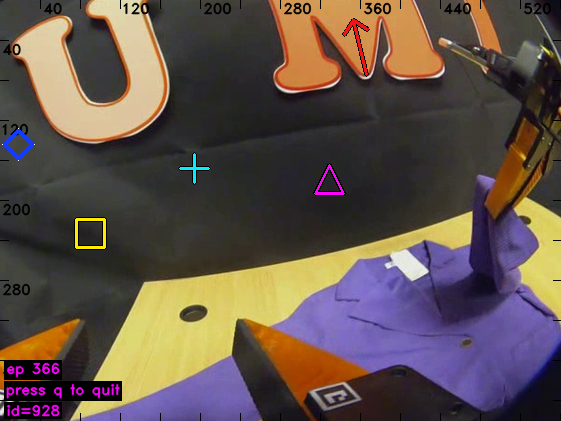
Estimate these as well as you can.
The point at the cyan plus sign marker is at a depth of 53.0 cm.
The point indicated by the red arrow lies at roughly 42.1 cm from the camera.
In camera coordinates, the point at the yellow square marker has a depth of 54.8 cm.
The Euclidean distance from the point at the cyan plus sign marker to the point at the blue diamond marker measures 37.7 cm.
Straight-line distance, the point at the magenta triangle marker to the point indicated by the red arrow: 34.6 cm.
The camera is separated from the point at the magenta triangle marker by 60.1 cm.
